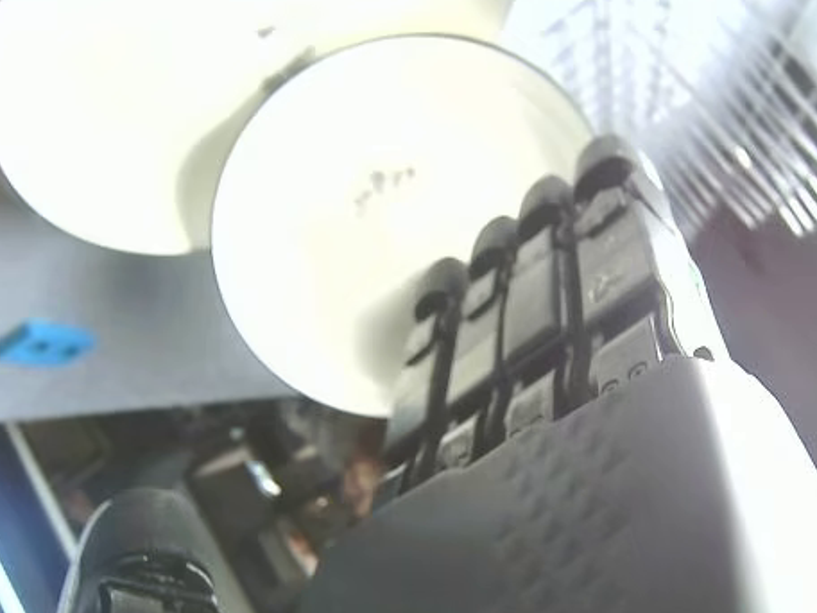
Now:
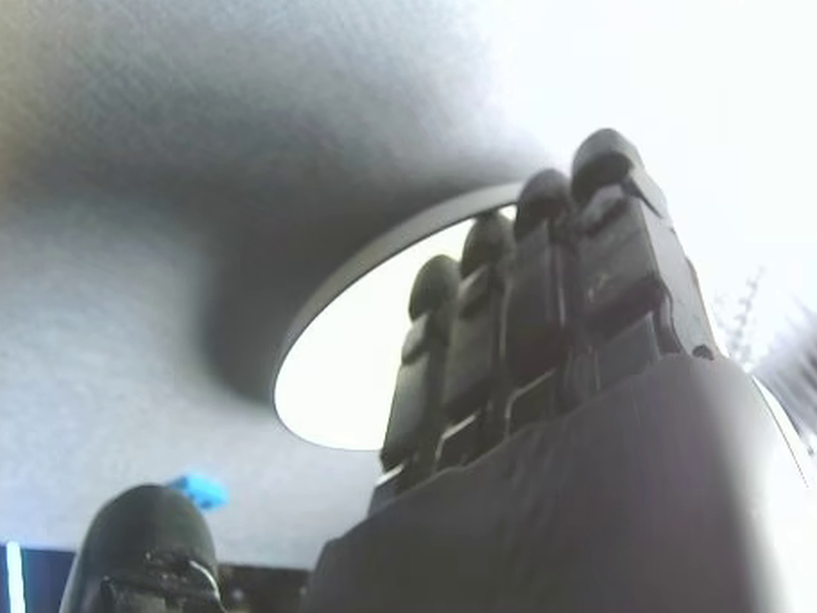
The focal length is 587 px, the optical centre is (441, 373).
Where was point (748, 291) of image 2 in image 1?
out of view
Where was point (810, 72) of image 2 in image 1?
out of view
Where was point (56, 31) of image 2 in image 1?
out of view
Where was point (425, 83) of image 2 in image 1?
out of view
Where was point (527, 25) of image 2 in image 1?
out of view
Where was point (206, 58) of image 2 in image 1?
out of view
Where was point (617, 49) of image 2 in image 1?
out of view
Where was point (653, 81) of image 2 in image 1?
out of view
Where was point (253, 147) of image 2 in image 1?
out of view
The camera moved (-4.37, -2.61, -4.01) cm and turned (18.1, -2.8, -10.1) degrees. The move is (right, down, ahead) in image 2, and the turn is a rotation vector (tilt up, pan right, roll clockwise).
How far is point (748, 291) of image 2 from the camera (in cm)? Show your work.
Match in image 1: out of view, so can't triangulate
Estimated depth ≈ 43.2 cm
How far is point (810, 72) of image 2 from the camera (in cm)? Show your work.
Match in image 1: out of view, so can't triangulate
Estimated depth ≈ 24.4 cm
